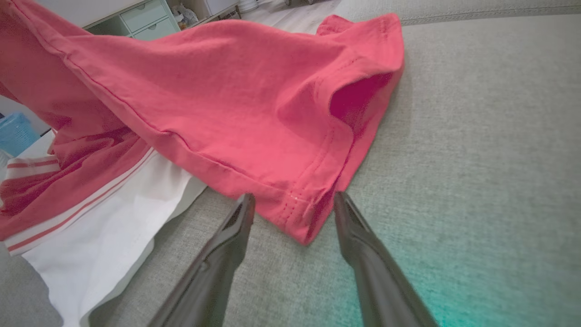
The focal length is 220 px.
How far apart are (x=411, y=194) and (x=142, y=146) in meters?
0.203

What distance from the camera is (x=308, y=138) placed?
0.459 ft

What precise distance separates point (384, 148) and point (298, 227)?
6.8cm

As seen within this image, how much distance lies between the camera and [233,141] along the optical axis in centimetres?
14.4

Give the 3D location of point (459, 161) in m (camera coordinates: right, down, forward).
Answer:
(0.084, -0.010, 0.110)

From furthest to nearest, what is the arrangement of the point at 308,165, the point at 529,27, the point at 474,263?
the point at 529,27 > the point at 308,165 > the point at 474,263

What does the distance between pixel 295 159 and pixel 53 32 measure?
0.197m

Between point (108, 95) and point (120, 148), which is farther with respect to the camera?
point (120, 148)

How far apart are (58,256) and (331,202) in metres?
0.199

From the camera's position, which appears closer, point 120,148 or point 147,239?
point 147,239

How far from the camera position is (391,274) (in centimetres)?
6.7

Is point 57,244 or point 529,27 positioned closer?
point 57,244

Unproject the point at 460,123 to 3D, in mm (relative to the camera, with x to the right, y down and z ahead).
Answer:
(97, -33, 125)

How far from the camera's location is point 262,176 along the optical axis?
0.124 meters

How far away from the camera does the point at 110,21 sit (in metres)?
1.558

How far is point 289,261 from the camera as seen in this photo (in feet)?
0.343

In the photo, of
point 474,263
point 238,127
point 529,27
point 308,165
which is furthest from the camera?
point 529,27

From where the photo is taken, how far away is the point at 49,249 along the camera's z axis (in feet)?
0.537

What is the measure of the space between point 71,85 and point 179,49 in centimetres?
9.6

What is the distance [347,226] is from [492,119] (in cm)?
11.0

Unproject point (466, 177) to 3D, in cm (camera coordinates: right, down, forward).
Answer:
(8.3, -0.2, 10.4)

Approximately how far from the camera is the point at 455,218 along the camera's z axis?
0.312 feet

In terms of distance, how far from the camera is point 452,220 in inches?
3.74
